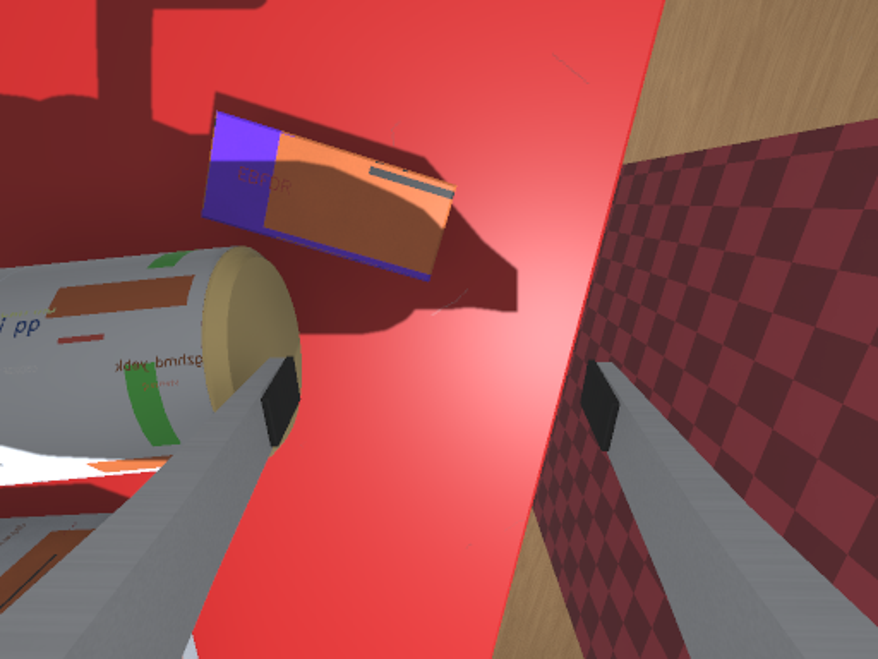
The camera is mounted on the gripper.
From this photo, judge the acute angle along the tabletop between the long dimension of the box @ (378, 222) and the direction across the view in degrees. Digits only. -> 16
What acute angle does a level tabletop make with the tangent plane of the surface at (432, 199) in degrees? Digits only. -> 0
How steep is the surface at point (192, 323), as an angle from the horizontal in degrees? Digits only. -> 31
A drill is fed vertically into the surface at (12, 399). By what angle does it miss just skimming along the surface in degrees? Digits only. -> 82
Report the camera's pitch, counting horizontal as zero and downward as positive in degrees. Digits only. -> 74
